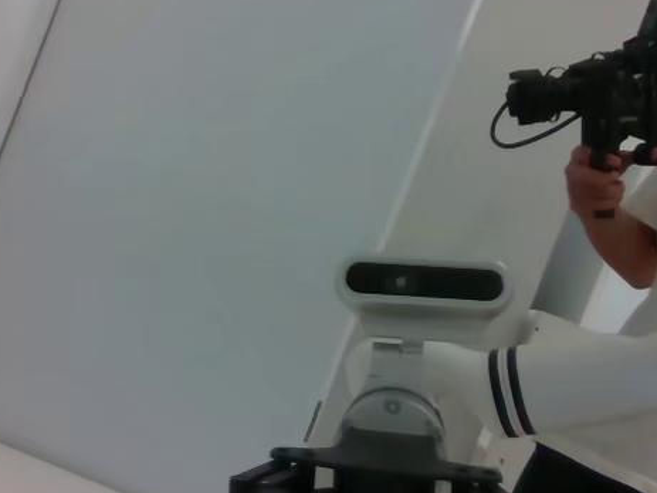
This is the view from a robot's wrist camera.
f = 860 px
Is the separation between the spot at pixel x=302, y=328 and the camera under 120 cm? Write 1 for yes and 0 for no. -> 1
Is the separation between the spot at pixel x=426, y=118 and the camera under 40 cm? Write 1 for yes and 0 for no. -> 0
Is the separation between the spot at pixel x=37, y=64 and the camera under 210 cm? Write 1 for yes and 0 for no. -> 1
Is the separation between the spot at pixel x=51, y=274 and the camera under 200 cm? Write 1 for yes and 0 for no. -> 1
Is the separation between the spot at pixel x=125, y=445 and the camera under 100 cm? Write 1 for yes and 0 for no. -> 1
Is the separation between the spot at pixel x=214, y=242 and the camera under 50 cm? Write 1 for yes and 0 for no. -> 0
